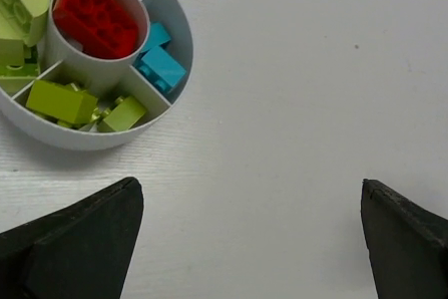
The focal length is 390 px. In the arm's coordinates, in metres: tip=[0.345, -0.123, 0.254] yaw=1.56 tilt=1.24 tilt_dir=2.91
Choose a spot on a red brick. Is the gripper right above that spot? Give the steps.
Red brick: pixel (91, 11)
Spot straight below the gripper: (111, 229)
Offset right in the picture ≈ -0.053 m
Offset up in the picture ≈ 0.125 m
Picture right, in the arm's axes = (cos(yaw), sin(yaw)) = (cos(1.56), sin(1.56)) = (0.011, 1.000)
Picture up, in the arm's axes = (-sin(yaw), cos(yaw)) = (-1.000, 0.011)
Move = offset right × picture right + offset up × picture up = -0.053 × (0.011, 1.000) + 0.125 × (-1.000, 0.011) = (-0.126, -0.052) m
Target = tip + move = (0.345, -0.123) + (-0.126, -0.052) = (0.219, -0.175) m
Distance to move = √((-0.126)² + (-0.052)²) = 0.136 m
Lined up (within 0.02 m)? 0.136 ≥ 0.02, so no
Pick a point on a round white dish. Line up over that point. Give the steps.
Round white dish: pixel (51, 131)
Spot straight below the gripper: (111, 229)
Offset right in the picture ≈ -0.063 m
Offset up in the picture ≈ 0.056 m
Picture right, in the arm's axes = (cos(yaw), sin(yaw)) = (cos(1.56), sin(1.56)) = (0.011, 1.000)
Picture up, in the arm's axes = (-sin(yaw), cos(yaw)) = (-1.000, 0.011)
Move = offset right × picture right + offset up × picture up = -0.063 × (0.011, 1.000) + 0.056 × (-1.000, 0.011) = (-0.057, -0.062) m
Target = tip + move = (0.345, -0.123) + (-0.057, -0.062) = (0.288, -0.185) m
Distance to move = √((-0.057)² + (-0.062)²) = 0.084 m
Lined up to begin with (within 0.02 m)? 0.084 ≥ 0.02, so no
